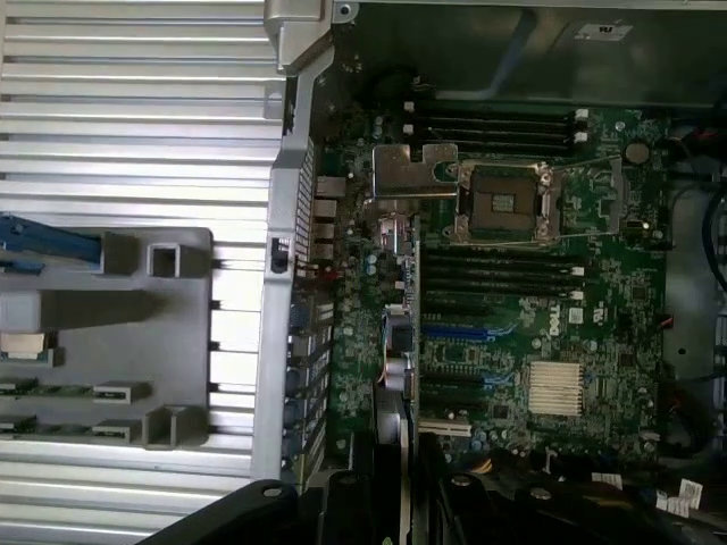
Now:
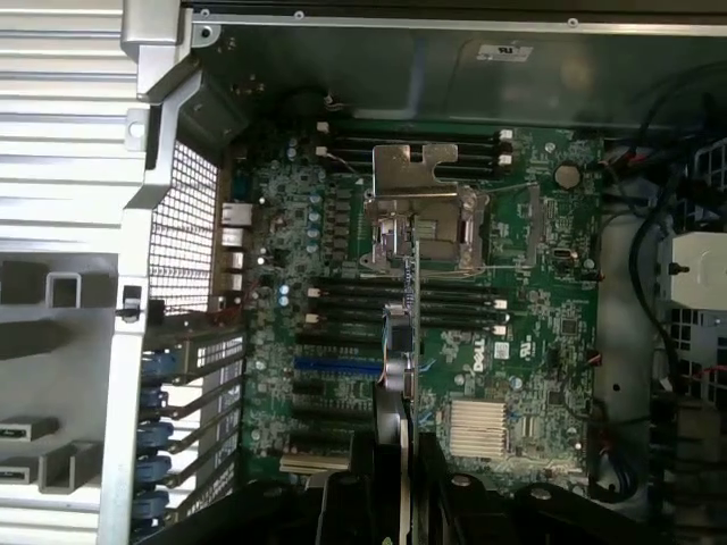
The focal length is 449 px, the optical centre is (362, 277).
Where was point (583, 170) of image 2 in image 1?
[651, 148]
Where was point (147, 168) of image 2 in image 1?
[283, 134]
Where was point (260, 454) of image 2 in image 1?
[349, 414]
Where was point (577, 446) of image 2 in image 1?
[649, 404]
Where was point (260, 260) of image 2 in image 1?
[349, 231]
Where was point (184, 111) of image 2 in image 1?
[315, 84]
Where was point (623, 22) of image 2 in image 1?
out of view
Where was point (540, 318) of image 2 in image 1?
[611, 285]
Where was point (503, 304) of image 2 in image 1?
[581, 271]
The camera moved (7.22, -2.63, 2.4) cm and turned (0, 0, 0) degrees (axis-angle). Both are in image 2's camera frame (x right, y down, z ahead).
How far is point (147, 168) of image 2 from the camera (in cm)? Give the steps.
Match in image 1: (283, 134)
Lens distortion: small
Without the rotation = (283, 134) rotated by (0, 0, 0) degrees = (283, 134)
Parallax in x = 283 - 147 = 136 px
Pixels from centre = 283 - 362 = -79 px
Depth = (focal length × move right - pixels from centre × move ahead) / parallax = (449 × 7.22 - (-79) × 2.4) / 136 = (3241.78 - (-189.6)) / 136 = 3431.38 / 136 = 25.2 cm
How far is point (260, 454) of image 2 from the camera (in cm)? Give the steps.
Match in image 1: (349, 414)
Lens distortion: small
Without the rotation = (349, 414) rotated by (0, 0, 0) degrees = (349, 414)
Parallax in x = 349 - 260 = 89 px
Pixels from centre = 349 - 362 = -13 px
Depth = (focal length × move right - pixels from centre × move ahead) / parallax = (449 × 7.22 - (-13) × 2.4) / 89 = (3241.78 - (-31.2)) / 89 = 3272.98 / 89 = 36.8 cm
